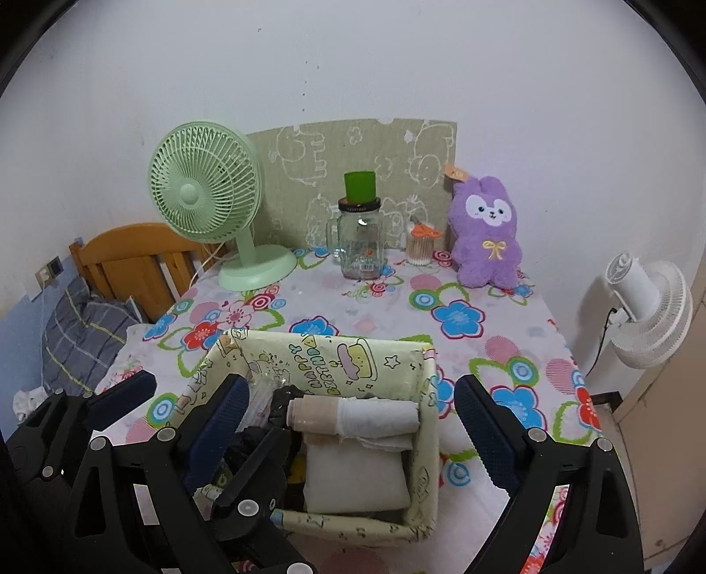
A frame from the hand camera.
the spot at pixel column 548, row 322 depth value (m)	0.36
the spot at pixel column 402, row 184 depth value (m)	0.52
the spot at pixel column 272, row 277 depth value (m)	0.51
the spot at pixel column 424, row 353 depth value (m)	0.21
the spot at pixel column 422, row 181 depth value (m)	0.50
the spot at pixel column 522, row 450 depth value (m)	0.06
